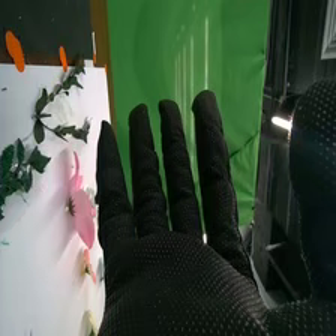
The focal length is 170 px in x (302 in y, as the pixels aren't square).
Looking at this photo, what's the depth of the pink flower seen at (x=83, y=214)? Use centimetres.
about 24.5cm
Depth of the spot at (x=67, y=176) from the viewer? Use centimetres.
about 25.1cm
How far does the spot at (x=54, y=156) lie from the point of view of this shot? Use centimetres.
about 22.7cm
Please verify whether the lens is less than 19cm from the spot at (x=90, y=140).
no
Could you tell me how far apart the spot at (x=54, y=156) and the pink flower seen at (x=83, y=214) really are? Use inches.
about 2.3in
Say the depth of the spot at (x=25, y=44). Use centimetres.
about 18.6cm
